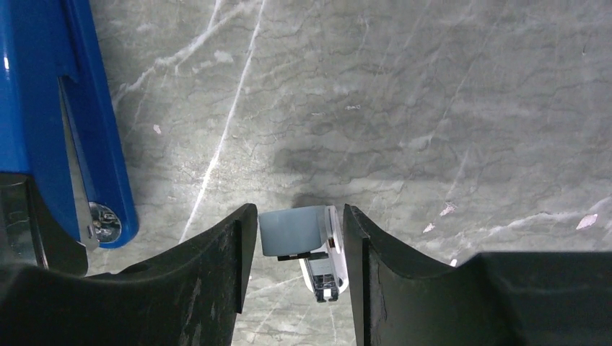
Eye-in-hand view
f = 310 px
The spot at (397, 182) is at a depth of 17.1cm.
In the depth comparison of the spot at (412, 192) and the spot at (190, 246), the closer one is the spot at (190, 246).
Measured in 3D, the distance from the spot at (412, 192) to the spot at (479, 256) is 14.4cm.
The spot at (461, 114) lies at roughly 15.4cm from the camera.
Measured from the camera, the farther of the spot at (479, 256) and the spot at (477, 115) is the spot at (477, 115).
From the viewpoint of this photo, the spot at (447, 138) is 15.9cm away.
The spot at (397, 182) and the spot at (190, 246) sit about 11.5cm from each other.
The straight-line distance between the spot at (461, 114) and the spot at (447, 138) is 1.3cm.
